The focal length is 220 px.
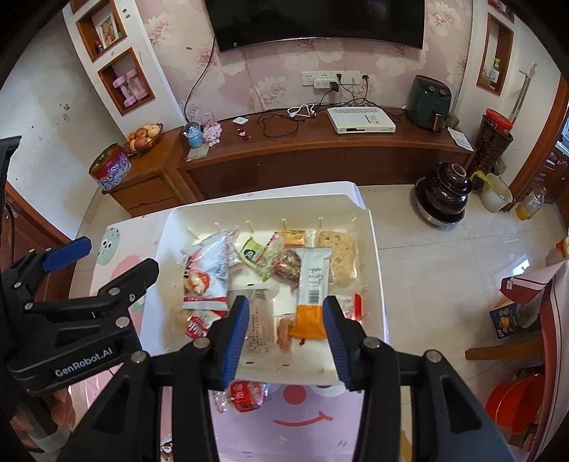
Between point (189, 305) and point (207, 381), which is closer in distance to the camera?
point (207, 381)

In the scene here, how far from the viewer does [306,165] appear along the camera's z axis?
107.9 centimetres

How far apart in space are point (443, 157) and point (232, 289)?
130.8cm

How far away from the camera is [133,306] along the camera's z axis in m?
0.351

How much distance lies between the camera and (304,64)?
876mm

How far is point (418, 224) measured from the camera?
106.9cm

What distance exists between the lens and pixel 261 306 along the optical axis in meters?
0.284

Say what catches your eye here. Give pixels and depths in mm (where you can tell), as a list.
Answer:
- white-and-orange bar (313,284): 282 mm
- red clear-wrapped candy (245,391)

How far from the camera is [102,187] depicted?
851 millimetres

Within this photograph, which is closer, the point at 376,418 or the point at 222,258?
the point at 376,418

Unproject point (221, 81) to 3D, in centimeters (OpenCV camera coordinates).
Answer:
(-36.6, -92.5, 94.0)

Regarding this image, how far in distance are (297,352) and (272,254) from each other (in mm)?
150

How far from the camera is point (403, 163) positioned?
1.033 m

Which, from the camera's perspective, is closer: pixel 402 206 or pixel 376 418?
pixel 376 418

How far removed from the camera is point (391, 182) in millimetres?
1188

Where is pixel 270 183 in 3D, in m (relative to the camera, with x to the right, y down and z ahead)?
(-0.088, -0.348, 1.211)

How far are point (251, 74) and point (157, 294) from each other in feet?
3.935

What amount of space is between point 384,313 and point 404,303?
852 millimetres
